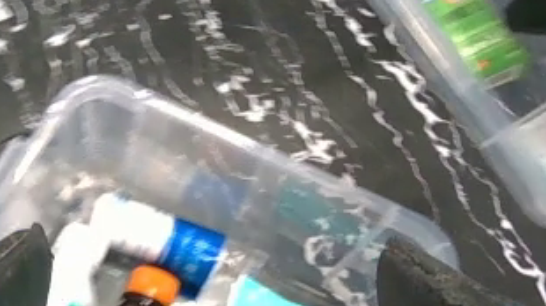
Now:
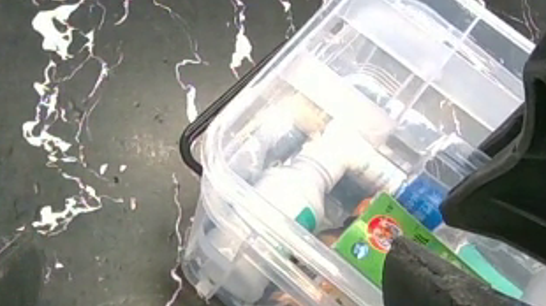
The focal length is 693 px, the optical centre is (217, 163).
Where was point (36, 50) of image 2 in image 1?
out of view
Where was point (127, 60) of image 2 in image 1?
out of view
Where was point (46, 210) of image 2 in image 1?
out of view
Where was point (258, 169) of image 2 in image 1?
out of view
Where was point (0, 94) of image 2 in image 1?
out of view
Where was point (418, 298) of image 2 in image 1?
on the gripper
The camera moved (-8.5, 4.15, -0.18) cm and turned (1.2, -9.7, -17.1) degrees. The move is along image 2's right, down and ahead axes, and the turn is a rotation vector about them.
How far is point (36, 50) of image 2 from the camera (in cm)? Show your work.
Match in image 1: out of view, so can't triangulate
Depth ≈ 44.5 cm
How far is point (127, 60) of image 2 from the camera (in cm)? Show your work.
Match in image 1: out of view, so can't triangulate
Depth ≈ 45.3 cm
